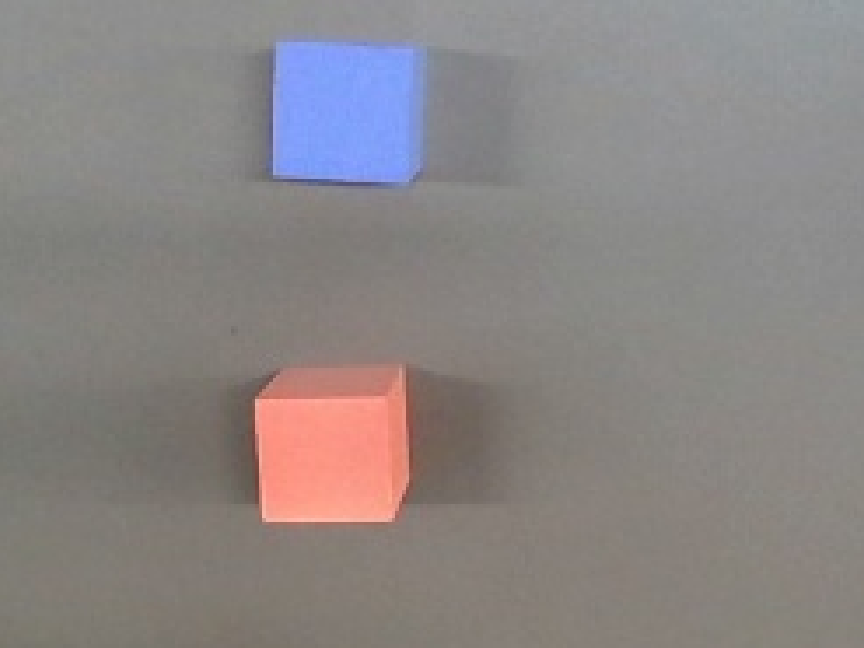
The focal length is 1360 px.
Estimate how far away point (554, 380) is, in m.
0.68
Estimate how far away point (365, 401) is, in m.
0.62
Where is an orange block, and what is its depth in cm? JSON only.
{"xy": [334, 422], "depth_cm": 62.3}
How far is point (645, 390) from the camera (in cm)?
67.6
